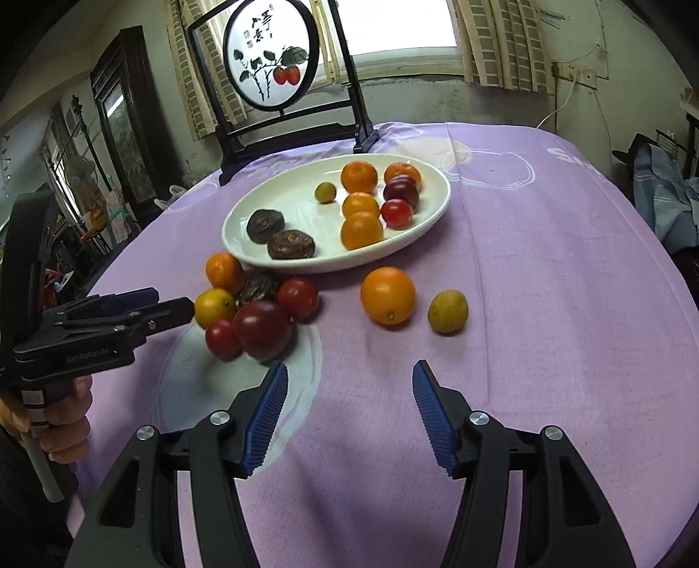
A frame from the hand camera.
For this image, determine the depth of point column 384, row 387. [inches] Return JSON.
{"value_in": 6.0}
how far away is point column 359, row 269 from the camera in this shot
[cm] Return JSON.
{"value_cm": 22.8}
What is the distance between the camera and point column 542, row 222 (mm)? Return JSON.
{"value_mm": 216}
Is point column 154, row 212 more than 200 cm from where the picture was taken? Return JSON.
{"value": false}
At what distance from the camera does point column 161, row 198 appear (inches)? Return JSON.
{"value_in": 49.5}
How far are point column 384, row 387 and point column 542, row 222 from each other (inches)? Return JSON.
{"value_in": 9.0}
